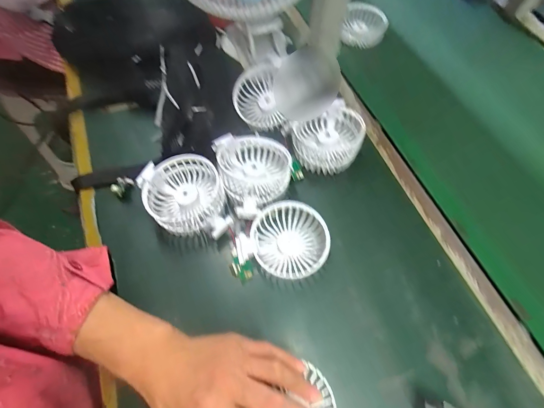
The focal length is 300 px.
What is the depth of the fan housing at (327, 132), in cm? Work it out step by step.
Endpoints: (296, 157), (364, 121)
Actual size ≈ 10.4 cm
Size in the image = √((364 - 296)² + (157 - 121)²) = 77 px
Distance from the camera = focal length · actual size / size in the image = 300 · 10.4 / 77 = 40.5 cm
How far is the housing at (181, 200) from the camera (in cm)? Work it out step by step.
Endpoints: (144, 207), (222, 183)
Actual size ≈ 10.0 cm
Size in the image = √((222 - 144)² + (207 - 183)²) = 82 px
Distance from the camera = focal length · actual size / size in the image = 300 · 10.0 / 82 = 36.6 cm
